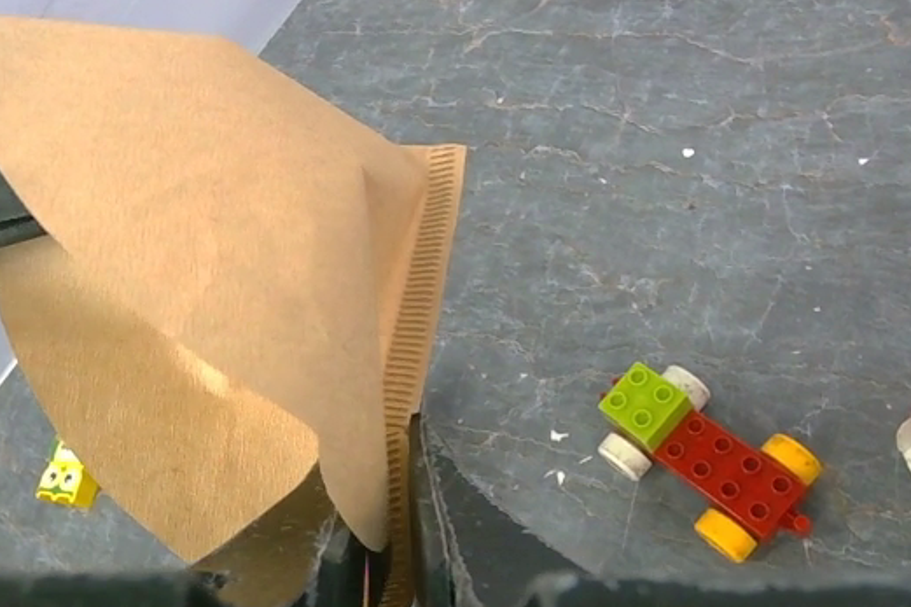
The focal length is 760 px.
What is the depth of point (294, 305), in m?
0.116
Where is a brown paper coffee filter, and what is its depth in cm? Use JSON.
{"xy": [222, 298], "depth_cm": 11.3}
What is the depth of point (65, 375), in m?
0.154
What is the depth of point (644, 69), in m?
0.527
